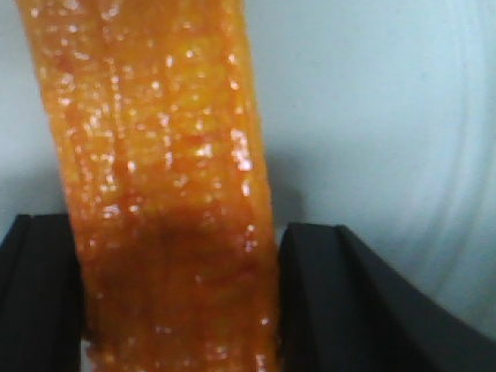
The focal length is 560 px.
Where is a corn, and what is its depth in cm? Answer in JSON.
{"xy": [140, 91], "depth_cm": 9.4}
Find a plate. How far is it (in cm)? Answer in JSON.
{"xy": [392, 57], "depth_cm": 14.0}
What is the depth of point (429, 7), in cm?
14.1
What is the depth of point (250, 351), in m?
0.102
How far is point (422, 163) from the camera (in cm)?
14.2
